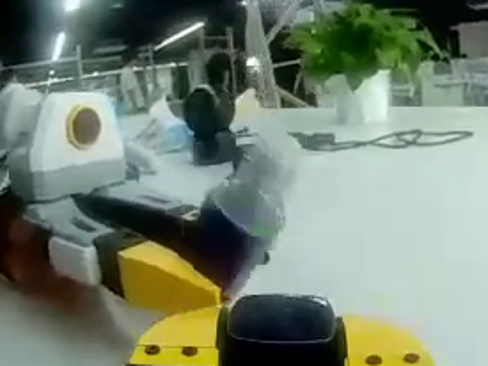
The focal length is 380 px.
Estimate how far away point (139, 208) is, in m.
0.214
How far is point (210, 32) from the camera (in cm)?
534.6
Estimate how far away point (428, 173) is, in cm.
44.7
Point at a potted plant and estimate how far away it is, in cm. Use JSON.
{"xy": [352, 47], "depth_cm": 86.0}
